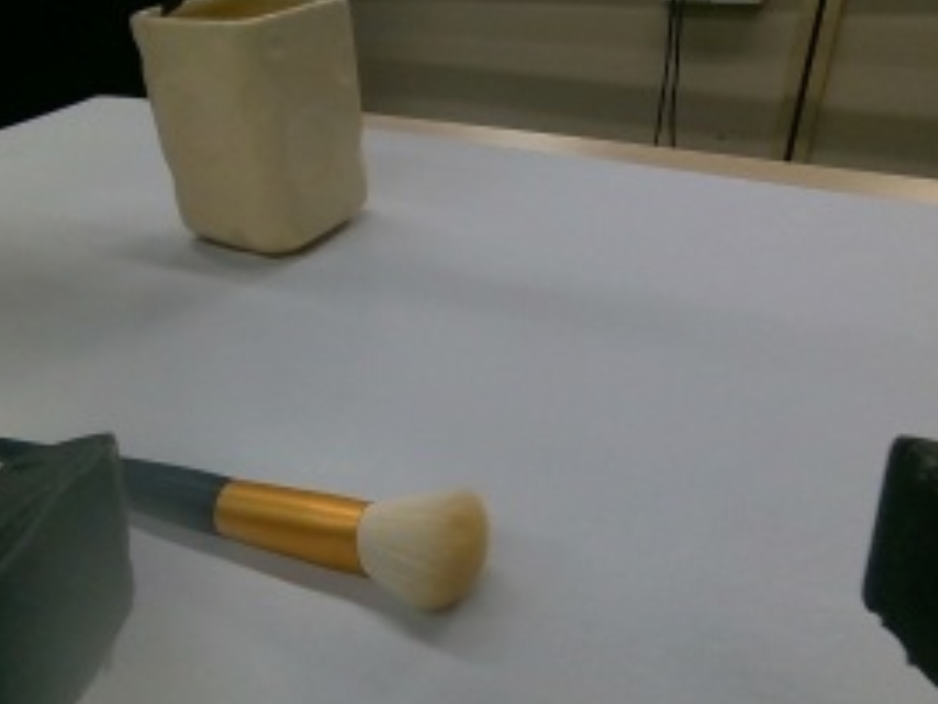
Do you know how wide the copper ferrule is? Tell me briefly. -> Around 1.7 centimeters across.
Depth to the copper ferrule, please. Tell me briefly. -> About 20.4 centimeters.
